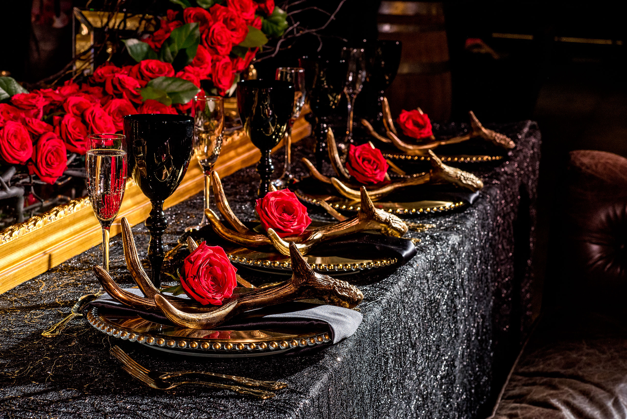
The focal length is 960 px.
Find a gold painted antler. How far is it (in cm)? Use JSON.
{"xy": [270, 296], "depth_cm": 123.5}
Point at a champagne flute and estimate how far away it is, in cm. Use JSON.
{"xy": [106, 181], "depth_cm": 132.2}
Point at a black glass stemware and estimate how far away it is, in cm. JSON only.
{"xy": [158, 169], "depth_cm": 132.8}
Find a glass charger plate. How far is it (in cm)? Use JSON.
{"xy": [205, 338], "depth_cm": 117.9}
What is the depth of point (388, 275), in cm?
149.8
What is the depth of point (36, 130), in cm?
163.3
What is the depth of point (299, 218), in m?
1.463
